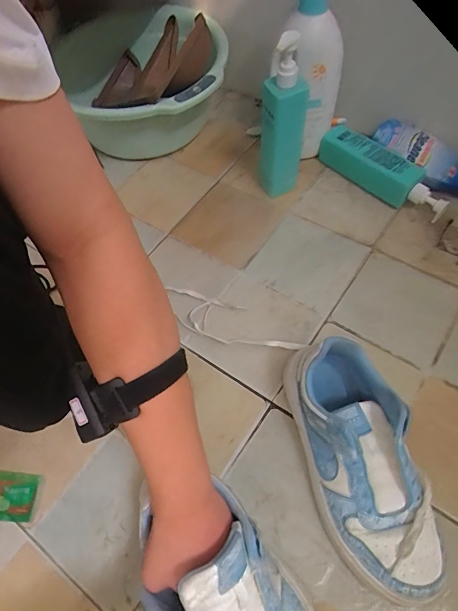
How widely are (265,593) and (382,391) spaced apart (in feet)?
0.778

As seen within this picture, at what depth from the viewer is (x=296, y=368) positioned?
0.467 m

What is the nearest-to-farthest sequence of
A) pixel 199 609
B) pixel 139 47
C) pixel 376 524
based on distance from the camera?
pixel 199 609, pixel 376 524, pixel 139 47

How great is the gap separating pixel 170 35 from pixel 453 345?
0.765 m

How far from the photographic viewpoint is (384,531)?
0.367m

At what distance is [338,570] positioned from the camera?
396mm

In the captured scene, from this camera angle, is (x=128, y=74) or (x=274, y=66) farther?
(x=128, y=74)

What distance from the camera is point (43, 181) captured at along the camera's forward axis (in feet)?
0.712

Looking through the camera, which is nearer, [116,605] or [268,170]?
[116,605]

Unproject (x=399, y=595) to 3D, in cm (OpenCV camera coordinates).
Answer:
(16.5, 28.3, 35.4)

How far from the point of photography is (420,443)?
477 mm

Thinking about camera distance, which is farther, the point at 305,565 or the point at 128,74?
the point at 128,74

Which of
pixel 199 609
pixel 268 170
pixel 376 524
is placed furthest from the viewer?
pixel 268 170

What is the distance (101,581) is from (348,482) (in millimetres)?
293

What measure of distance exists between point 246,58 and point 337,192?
38.7 cm

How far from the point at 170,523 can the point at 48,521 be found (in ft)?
0.744

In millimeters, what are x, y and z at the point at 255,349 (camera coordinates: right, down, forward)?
(37, 65, 534)

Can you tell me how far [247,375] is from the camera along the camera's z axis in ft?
1.687

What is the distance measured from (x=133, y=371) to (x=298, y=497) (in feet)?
0.924

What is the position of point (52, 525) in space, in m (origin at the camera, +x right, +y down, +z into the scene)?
(-0.213, 0.266, 0.423)

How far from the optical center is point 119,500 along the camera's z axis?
17.14 inches

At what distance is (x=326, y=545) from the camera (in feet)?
1.346

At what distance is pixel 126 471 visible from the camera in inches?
17.78
